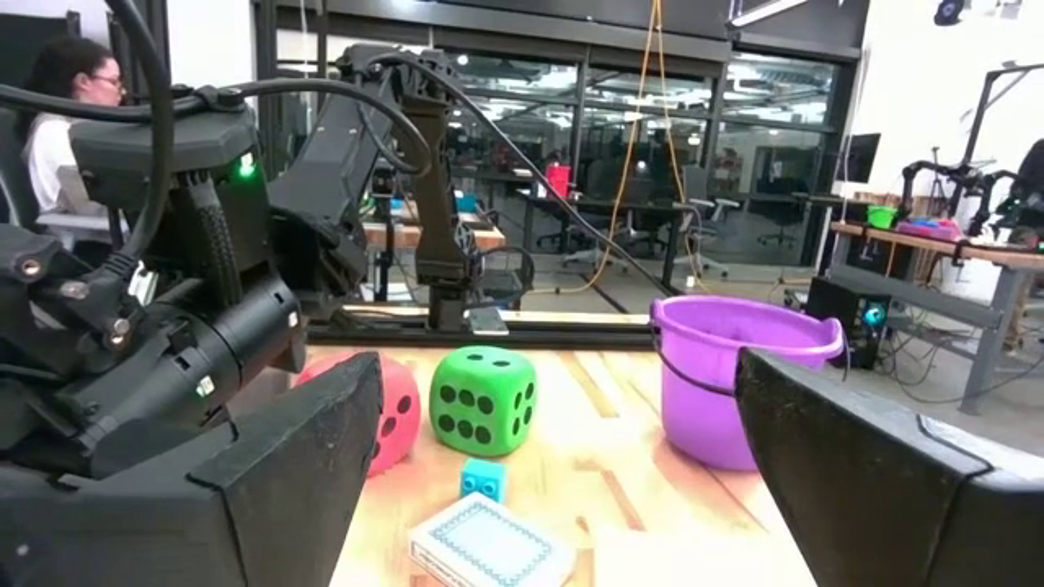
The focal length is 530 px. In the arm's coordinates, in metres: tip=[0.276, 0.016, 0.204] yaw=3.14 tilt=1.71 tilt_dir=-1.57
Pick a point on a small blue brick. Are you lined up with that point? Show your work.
Small blue brick: at (482, 478)
Where the gripper would land if lowered vertically: below the picture
Error right in the picture ≈ -0.030 m
Error up in the picture ≈ 0.252 m
Picture right, in the arm's axes = (cos(yaw), sin(yaw)) = (cos(3.14), sin(3.14)) = (-1.000, 0.002)
Picture up, in the arm's axes = (-sin(yaw), cos(yaw)) = (-0.002, -1.000)
Move = error right × picture right + error up × picture up = -0.030 × (-1.000, 0.002) + 0.252 × (-0.002, -1.000) = (0.029, -0.252) m
Target = tip + move = (0.276, 0.016) + (0.029, -0.252) = (0.305, -0.236) m
Distance to move = √(0.029² + (-0.252)²) = 0.254 m
Lined up (within 0.02 m)? 0.254 ≥ 0.02, so no
